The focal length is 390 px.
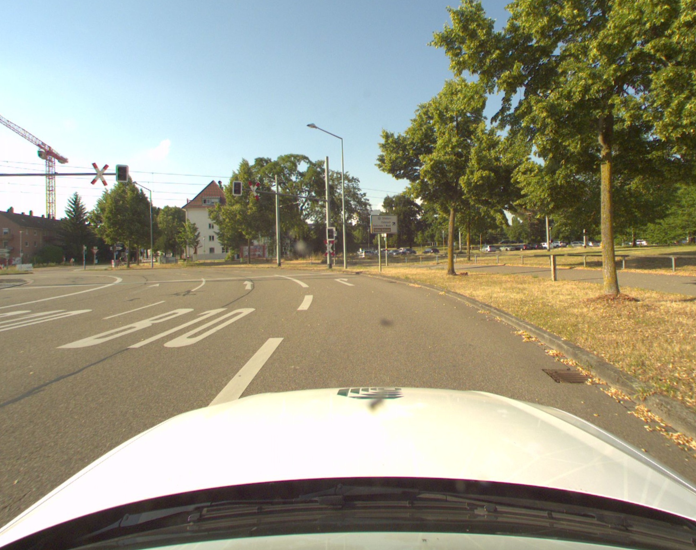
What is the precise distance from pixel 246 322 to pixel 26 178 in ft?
66.8

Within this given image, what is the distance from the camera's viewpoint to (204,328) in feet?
26.1

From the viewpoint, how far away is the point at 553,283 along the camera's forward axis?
13.1 m

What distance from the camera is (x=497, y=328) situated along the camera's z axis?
7.05 metres

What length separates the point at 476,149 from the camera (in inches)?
598

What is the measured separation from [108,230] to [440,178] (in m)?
47.0

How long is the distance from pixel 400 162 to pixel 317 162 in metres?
33.5

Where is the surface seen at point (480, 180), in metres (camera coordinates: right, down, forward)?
(5.28, -3.74, 15.09)

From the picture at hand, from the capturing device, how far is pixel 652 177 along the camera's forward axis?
844cm

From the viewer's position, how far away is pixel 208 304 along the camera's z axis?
11.6m

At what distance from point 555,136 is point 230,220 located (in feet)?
117

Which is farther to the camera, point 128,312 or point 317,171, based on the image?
point 317,171

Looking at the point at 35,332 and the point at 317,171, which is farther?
the point at 317,171

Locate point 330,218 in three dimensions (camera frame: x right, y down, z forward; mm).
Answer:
(-2361, -8125, 56257)

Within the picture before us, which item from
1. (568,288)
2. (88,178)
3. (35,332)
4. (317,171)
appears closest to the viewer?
(35,332)

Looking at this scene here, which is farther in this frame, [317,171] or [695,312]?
[317,171]

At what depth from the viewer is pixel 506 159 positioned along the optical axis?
29.3 ft

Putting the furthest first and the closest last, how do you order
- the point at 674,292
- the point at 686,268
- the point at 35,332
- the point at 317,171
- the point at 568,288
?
1. the point at 317,171
2. the point at 686,268
3. the point at 568,288
4. the point at 674,292
5. the point at 35,332

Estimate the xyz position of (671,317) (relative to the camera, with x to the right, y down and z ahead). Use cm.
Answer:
(569, 73, 672)

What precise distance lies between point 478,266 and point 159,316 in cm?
1961

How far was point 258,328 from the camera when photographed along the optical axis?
776 cm

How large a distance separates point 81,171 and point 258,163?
2687cm

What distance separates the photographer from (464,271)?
20.9 meters
